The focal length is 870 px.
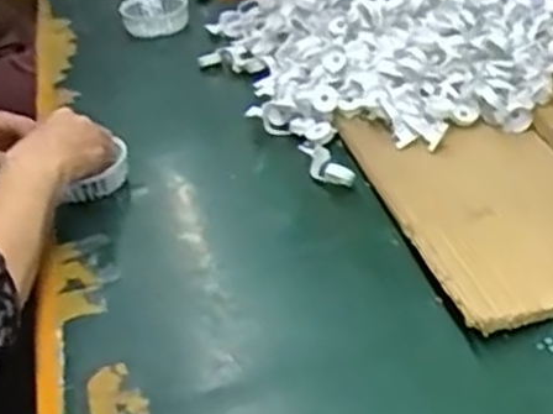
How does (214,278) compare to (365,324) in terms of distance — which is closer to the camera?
(365,324)

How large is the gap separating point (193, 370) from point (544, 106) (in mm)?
461

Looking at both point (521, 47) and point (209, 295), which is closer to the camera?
point (209, 295)

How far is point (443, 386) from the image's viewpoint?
2.064ft

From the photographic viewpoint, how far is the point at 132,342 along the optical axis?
2.269ft

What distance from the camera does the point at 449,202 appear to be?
790 mm

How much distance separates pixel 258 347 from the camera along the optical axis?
2.240 feet

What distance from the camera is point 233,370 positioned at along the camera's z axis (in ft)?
2.190

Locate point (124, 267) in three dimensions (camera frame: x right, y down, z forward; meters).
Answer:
(-0.137, 0.055, 0.784)

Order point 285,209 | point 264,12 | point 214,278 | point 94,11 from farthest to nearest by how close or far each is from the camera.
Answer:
point 94,11 > point 264,12 > point 285,209 > point 214,278

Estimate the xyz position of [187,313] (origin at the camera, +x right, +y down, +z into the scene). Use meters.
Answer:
(-0.074, 0.088, 0.722)

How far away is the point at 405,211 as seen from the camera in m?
0.777

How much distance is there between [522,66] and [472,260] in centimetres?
28.1

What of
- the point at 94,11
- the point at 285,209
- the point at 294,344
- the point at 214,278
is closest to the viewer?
the point at 294,344

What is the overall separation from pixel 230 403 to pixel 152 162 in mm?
366

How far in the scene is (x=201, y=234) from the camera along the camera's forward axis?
828 mm

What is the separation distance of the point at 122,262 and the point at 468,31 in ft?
1.423

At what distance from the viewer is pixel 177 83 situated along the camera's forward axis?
1.088 metres

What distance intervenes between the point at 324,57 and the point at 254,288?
0.321m

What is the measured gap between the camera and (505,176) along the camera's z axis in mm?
815

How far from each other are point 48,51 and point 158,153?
34.7 centimetres

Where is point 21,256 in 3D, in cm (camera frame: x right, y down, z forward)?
(-20.1, 3.9, 69.1)
